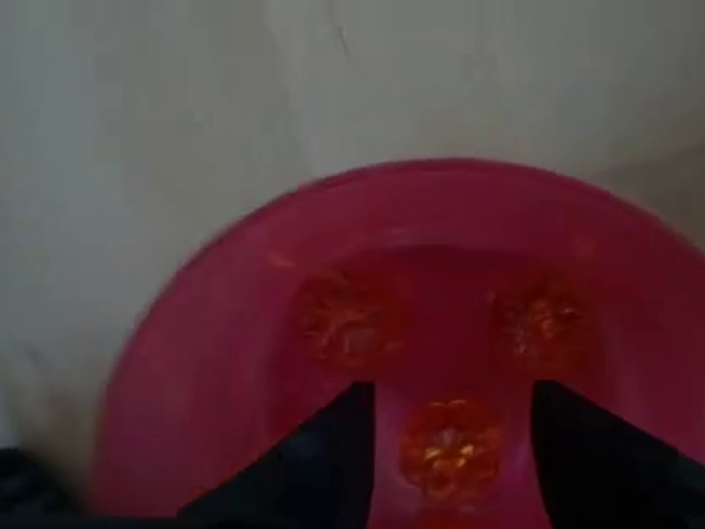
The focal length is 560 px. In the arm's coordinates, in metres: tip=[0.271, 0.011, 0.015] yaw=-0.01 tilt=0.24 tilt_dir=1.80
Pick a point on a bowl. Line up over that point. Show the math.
Bowl: at (436, 445)
Going straight down, the gripper lands at: (442, 375)
Offset right in the image ≈ -0.001 m
Offset up in the image ≈ -0.017 m
Image right, in the arm's axes = (cos(yaw), sin(yaw)) = (cos(-0.01), sin(-0.01)) = (1.000, -0.010)
Image up, in the arm's axes = (-sin(yaw), cos(yaw)) = (0.010, 1.000)
Move = offset right × image right + offset up × image up = -0.001 × (1.000, -0.010) + (-0.017) × (0.010, 1.000) = (-0.001, -0.017) m
Goal = tip + move = (0.271, 0.011) + (-0.001, -0.017) = (0.270, -0.006) m
Distance to move = √((-0.001)² + (-0.017)²) = 0.017 m
Lined up to begin with (within 0.02 m)? 0.017 < 0.02, so yes
